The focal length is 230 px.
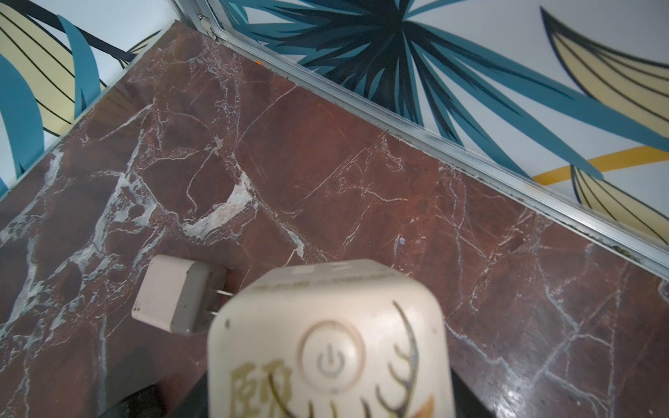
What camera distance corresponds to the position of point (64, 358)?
0.569 feet

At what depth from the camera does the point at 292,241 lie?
180 mm

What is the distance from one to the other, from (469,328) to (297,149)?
6.90 inches

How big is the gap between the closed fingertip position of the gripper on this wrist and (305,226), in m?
0.10

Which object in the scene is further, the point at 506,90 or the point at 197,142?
the point at 197,142

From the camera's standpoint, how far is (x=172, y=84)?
239 mm

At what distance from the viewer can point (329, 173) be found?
192mm

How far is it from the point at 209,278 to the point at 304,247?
0.218 ft

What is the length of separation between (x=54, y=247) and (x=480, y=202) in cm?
35.0

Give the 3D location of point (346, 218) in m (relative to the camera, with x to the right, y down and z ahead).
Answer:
(0.013, 0.009, 0.180)

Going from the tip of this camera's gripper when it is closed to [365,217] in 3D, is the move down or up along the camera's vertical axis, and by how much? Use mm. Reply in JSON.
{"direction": "up", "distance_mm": 43}

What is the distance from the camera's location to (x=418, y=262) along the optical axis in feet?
0.54

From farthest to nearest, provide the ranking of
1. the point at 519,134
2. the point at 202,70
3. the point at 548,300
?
the point at 202,70 > the point at 519,134 > the point at 548,300

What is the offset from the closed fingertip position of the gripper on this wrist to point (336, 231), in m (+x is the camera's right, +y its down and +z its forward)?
(0.005, -0.033, 0.083)

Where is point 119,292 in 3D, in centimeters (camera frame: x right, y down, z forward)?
(-16.3, 6.3, 18.3)

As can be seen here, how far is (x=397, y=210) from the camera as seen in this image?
17.8 centimetres

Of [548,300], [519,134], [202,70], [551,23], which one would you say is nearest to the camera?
[551,23]

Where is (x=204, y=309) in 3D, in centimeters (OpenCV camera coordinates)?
(-8.1, 6.3, 15.3)

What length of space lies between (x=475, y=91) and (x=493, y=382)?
18.9 cm

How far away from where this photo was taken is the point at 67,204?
0.696 feet

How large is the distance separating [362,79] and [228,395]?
26.5 cm

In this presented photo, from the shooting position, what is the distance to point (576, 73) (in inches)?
5.40

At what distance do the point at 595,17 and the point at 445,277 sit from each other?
0.15m

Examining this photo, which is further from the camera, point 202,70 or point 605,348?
point 202,70

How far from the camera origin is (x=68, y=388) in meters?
0.17

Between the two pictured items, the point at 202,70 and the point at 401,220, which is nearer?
the point at 401,220

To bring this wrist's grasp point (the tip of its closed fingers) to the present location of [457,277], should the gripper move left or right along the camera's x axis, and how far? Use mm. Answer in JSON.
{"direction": "right", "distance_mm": 87}
